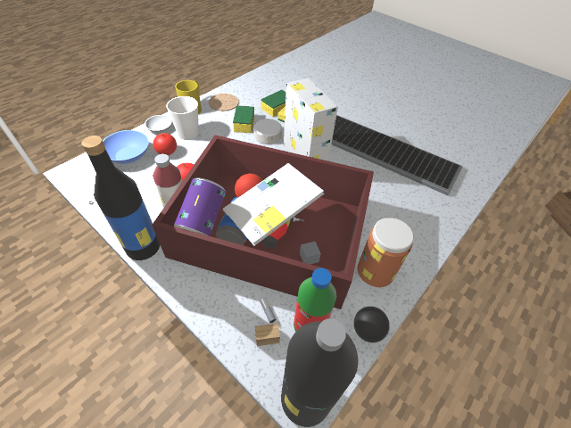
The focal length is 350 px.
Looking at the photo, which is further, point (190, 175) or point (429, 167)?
point (429, 167)

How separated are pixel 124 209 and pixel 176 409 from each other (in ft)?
3.510

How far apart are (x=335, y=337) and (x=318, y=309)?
7.97 inches

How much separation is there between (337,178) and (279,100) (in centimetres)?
42.4

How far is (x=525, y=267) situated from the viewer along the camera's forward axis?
1.852m

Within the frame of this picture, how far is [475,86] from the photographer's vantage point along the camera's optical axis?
1.300 m

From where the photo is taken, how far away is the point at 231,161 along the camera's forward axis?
90.7 cm

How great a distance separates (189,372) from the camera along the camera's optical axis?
1.453 m

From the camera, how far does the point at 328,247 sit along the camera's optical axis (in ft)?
2.652

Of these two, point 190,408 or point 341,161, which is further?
point 190,408

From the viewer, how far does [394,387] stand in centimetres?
144.9

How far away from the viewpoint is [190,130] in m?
1.009

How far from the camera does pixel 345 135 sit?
1053 millimetres

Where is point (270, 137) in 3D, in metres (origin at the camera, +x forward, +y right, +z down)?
(1.019, -0.043, -0.224)

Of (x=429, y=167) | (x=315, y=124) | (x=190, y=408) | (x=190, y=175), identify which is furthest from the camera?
(x=190, y=408)

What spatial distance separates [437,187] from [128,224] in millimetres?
765

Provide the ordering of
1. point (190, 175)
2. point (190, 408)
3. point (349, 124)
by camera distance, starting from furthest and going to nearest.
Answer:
point (190, 408) > point (349, 124) > point (190, 175)

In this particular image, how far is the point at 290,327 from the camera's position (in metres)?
0.687

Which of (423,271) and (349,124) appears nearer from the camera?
(423,271)

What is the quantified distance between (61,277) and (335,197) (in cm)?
151.4

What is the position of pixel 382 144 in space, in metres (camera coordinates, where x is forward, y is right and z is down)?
(1.033, 0.288, -0.206)

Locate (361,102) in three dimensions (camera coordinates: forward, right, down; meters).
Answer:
(1.200, 0.264, -0.384)

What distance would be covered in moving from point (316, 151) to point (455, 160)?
443mm
